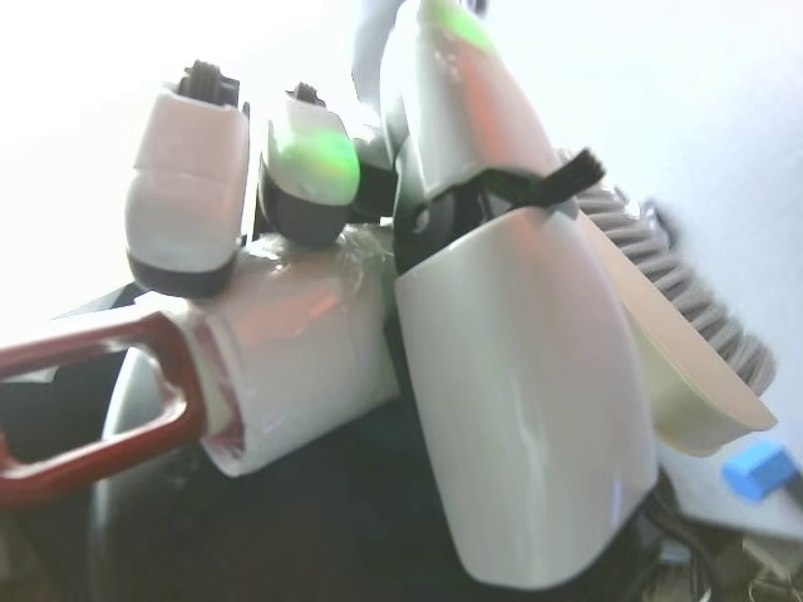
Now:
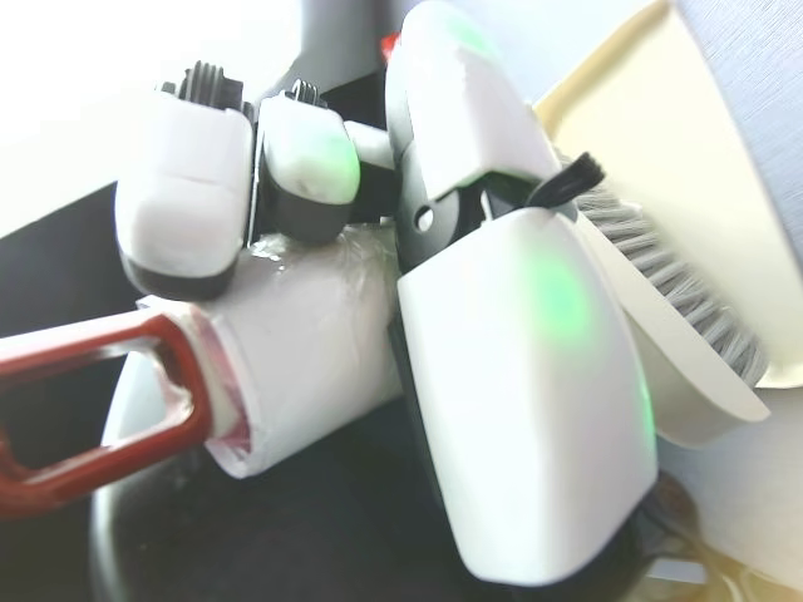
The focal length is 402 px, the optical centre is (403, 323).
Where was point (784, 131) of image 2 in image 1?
[652, 183]
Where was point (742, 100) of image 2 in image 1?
[631, 169]
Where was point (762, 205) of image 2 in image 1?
[651, 224]
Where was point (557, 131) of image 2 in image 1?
hidden
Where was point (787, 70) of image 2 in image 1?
[646, 153]
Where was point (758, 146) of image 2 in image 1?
[642, 192]
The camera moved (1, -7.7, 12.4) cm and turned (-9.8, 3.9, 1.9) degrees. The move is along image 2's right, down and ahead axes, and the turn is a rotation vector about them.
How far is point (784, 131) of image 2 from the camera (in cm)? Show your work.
Match in image 1: (652, 183)
Lens distortion: too large to triangulate
Depth ~ 13.8 cm
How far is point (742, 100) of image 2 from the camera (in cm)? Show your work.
Match in image 1: (631, 169)
Lens distortion: too large to triangulate
Depth ~ 14.6 cm
